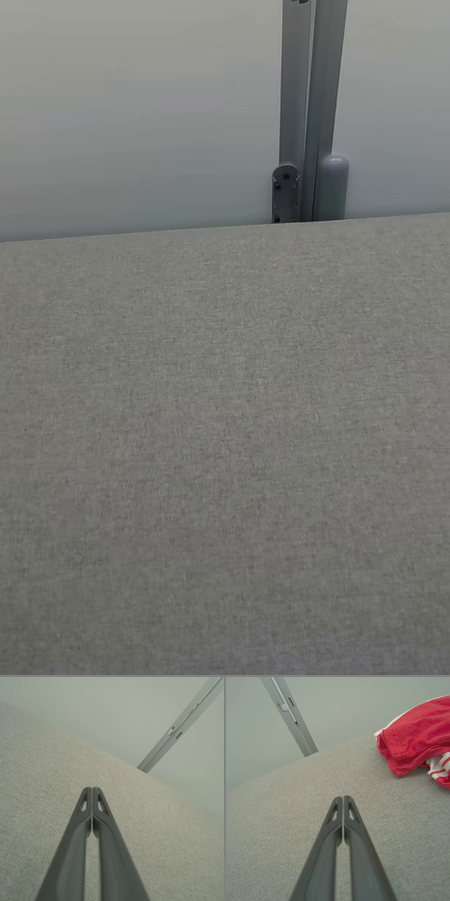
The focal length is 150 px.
pixel column 18, row 749 z-depth (cm)	23.9
pixel column 90, row 848 compared to pixel column 217, row 778, nearer	pixel column 90, row 848
pixel column 130, row 688 camera distance (cm)	60.7
range to pixel column 103, row 817 (cm)	7.9
depth reading for pixel column 136, row 695 (cm)	62.3
straight-line distance pixel column 217, row 778 to pixel column 136, row 695 (cm)	60.1
